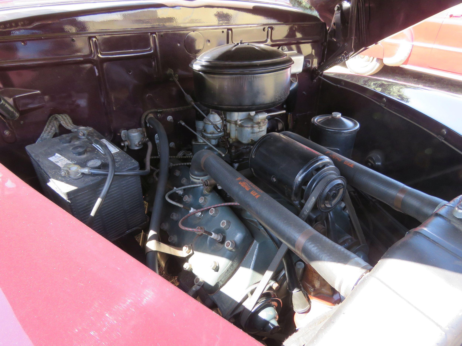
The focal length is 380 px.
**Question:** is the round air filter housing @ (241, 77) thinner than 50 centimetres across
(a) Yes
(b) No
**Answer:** a

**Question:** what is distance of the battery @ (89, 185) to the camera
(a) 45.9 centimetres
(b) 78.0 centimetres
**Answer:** b

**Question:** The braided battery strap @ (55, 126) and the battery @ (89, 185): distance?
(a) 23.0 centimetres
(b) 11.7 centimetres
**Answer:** a

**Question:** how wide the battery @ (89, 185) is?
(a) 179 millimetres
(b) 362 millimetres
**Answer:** a

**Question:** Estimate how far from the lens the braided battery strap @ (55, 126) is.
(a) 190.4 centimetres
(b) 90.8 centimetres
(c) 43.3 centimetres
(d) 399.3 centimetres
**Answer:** b

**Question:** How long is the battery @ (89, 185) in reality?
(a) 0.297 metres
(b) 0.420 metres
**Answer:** a

